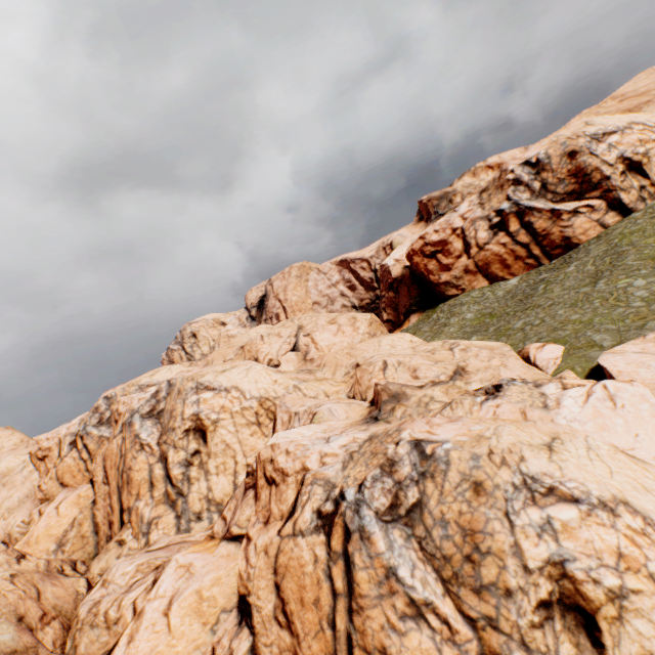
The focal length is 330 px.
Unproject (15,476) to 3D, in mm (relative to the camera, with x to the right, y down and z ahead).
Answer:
(-40322, 19267, 42375)

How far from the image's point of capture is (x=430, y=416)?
1825 cm

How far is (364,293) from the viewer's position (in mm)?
75438

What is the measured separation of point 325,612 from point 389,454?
4.99m

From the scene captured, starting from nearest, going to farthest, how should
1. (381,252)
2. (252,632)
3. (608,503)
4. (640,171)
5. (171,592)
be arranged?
(608,503) → (252,632) → (171,592) → (640,171) → (381,252)

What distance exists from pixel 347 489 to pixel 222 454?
1874 cm

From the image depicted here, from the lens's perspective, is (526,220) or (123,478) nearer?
(123,478)

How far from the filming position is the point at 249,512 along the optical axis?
16891 millimetres

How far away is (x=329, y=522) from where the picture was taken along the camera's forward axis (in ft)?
35.9

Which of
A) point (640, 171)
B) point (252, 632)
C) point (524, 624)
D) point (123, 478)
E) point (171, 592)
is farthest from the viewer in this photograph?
point (640, 171)

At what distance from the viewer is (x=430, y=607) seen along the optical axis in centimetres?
836

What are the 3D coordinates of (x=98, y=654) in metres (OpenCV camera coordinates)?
(-10.36, 14.81, 14.84)

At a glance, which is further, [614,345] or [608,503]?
[614,345]

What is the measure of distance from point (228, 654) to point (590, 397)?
676 inches

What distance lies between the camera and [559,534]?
8.26 m

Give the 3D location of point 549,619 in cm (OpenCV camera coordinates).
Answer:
(512, 675, 757)

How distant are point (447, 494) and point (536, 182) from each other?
46.1 meters

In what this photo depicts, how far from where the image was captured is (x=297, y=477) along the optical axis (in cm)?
1360

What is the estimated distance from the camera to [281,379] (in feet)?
104

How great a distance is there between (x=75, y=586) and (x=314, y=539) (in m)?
17.7

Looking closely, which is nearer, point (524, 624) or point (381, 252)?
point (524, 624)

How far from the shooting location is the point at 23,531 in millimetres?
36906

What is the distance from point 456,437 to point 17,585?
22.2 metres
